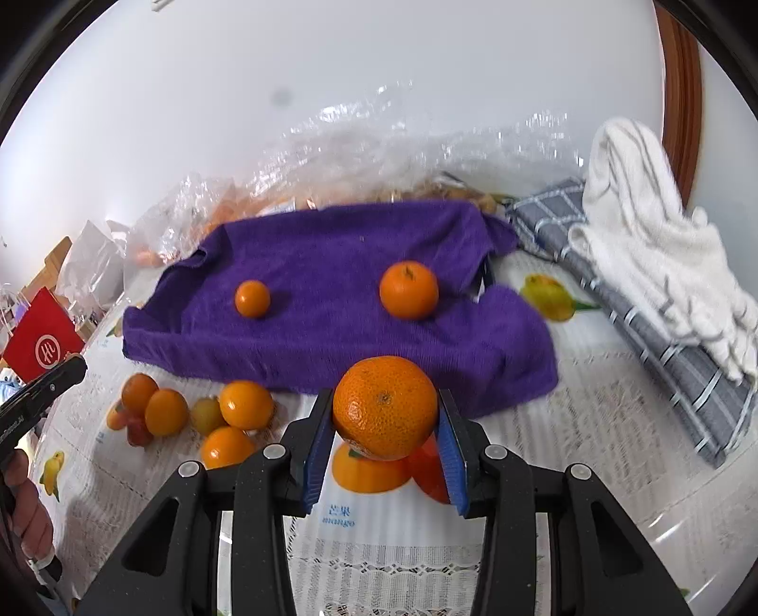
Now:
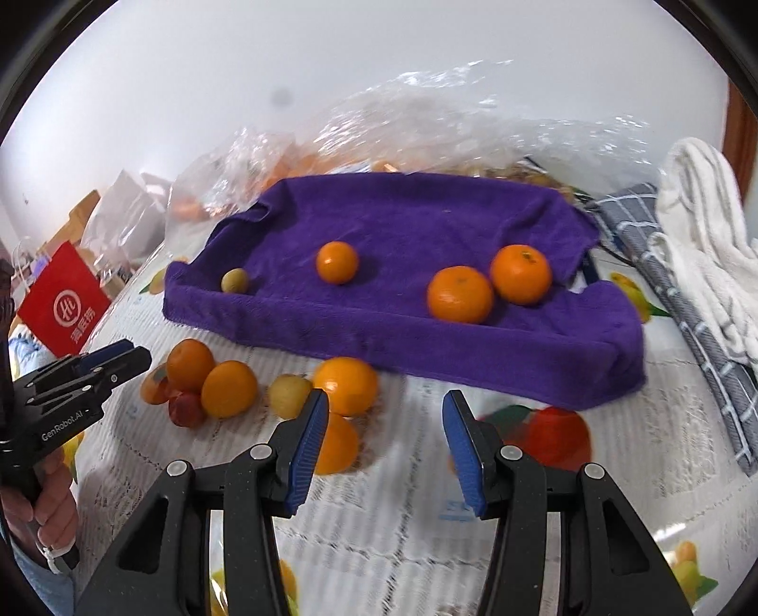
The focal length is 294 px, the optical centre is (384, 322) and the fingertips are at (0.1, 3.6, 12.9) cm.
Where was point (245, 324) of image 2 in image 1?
[179, 358]
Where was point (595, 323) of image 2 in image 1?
[484, 329]
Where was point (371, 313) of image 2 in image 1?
[269, 342]
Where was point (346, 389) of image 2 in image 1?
[243, 407]
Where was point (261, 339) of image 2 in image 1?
[192, 370]
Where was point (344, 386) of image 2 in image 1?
[241, 405]
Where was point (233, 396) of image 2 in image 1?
[168, 418]
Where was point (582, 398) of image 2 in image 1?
[470, 407]
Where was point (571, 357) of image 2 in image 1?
[452, 366]
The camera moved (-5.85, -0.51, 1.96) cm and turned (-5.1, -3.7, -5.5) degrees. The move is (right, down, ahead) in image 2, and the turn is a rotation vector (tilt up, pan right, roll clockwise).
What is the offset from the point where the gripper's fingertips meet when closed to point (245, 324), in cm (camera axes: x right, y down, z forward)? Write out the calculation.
Match in image 1: (179, 358)
Lens distortion: too large to triangulate
Depth ≈ 18.5 cm
Right of the camera ≈ -9.5 cm
Down from the camera ≈ 0.1 cm
From the fingertips = (right, down, depth) - fingertips = (-9.5, 0.1, 18.5) - (0.1, 3.6, 12.9) = (-9.6, -3.5, 5.6) cm
If I closed now, would that point be between the fingertips? no
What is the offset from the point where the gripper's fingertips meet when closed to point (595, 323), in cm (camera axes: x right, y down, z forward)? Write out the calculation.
Match in image 1: (484, 329)
Lens distortion: too large to triangulate
Depth ≈ 14.3 cm
Right of the camera ≈ 12.6 cm
Down from the camera ≈ 0.1 cm
From the fingertips = (right, down, depth) - fingertips = (12.6, 0.1, 14.3) - (0.1, 3.6, 12.9) = (12.5, -3.5, 1.4) cm
If I closed now, would that point be between the fingertips? no
